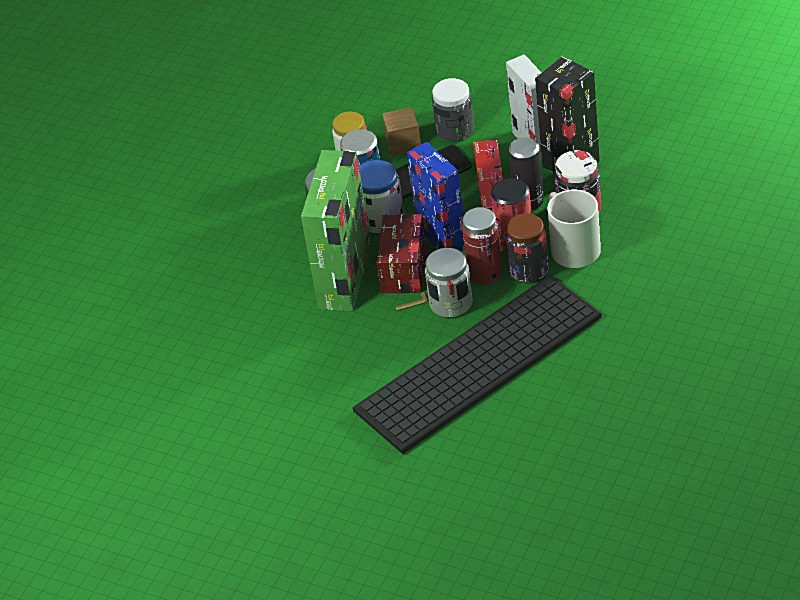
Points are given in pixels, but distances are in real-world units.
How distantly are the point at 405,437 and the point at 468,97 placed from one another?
76.3 centimetres

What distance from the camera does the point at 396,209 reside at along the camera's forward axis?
13.557 feet

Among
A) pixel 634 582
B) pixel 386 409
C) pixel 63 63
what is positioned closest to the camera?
pixel 634 582

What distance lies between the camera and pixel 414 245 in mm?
4021

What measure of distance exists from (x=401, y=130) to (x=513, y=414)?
68.2cm

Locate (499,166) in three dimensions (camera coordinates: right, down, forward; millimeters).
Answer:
(177, -238, 4194)

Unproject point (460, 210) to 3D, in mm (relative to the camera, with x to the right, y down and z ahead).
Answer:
(104, -154, 4042)

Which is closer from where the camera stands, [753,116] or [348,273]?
[348,273]

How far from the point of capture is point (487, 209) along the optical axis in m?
3.977

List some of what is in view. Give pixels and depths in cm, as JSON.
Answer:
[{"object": "jar", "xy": [380, 192], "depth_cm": 408.9}]

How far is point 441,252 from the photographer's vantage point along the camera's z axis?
3.962 metres

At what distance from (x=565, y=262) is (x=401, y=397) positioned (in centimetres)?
40.7

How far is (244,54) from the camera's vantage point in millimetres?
4553

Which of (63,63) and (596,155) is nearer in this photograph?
(596,155)

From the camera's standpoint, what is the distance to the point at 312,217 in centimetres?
388.4

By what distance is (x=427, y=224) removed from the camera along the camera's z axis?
410.4 centimetres

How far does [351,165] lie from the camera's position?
12.995 feet

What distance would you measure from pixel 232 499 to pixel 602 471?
0.592m
